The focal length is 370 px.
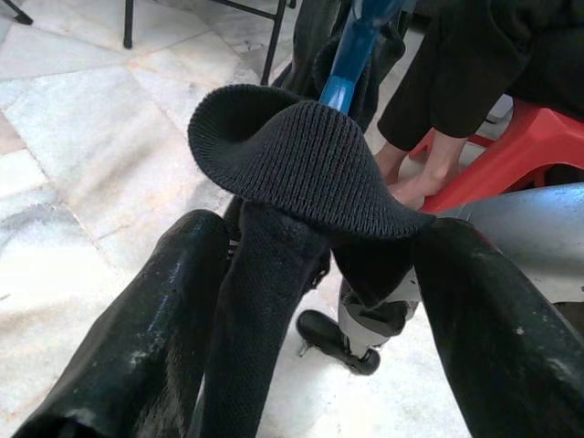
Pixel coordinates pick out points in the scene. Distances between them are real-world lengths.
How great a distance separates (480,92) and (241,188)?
669 millimetres

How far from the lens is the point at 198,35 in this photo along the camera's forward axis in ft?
3.602

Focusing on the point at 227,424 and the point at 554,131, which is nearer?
the point at 227,424

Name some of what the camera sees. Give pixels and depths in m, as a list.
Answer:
- black knit garment (297, 164): 0.088 m

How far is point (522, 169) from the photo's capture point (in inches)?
25.85

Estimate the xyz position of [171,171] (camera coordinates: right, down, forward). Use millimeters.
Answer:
(-289, -115, 873)

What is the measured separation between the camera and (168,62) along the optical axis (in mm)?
1024

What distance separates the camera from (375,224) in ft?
0.291

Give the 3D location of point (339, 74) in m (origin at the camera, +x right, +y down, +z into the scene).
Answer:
(0.015, -0.044, 0.112)

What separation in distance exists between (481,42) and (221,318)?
653 mm

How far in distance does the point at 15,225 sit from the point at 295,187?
2.812ft

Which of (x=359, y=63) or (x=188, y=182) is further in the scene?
(x=188, y=182)

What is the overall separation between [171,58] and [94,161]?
1.288ft

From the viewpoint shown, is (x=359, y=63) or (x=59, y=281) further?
(x=59, y=281)

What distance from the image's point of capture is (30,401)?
1.993 feet

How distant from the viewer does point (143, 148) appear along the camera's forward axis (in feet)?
2.904

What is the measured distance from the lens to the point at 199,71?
1.035m

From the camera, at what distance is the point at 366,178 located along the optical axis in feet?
0.293
